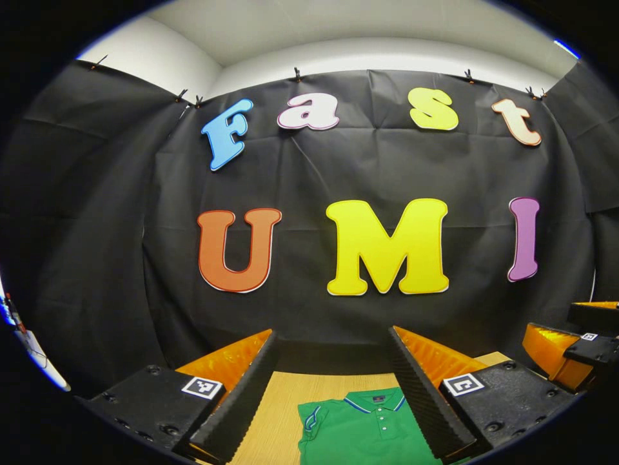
How far back from the lens is point [320, 287]? Roughly is fine. -> 21 inches
closest to cam between point [374, 367] and point [163, 241]? -> point [374, 367]
Point [393, 177] — depth? Roughly is fine. -> 21 inches
distance from point [163, 241] to point [374, 367]? Roughly is fine. -> 34 inches
i need the depth for point [390, 250]
Roughly is fine. -> 20 inches
i need the depth for point [393, 278]
Roughly is fine. -> 19 inches
How far away does point [331, 343] sit from the point where this was shot? Roughly is fine. -> 20 inches
